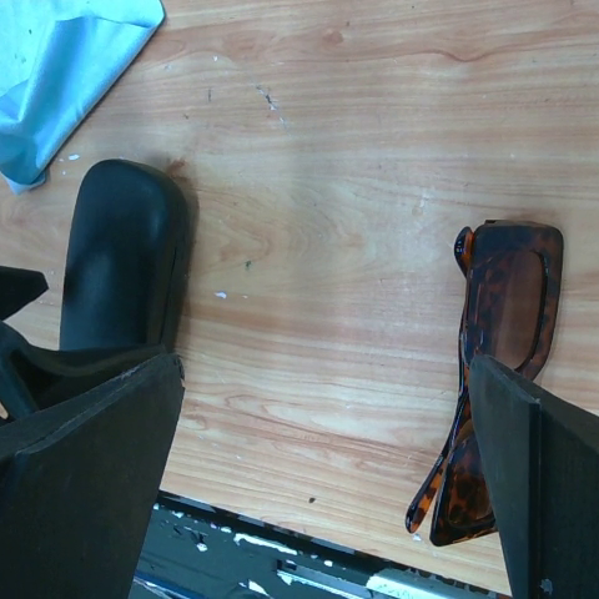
Q: How far the fingers are from the small light blue cloth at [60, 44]? Roughly is fine.
A: Roughly 255 millimeters
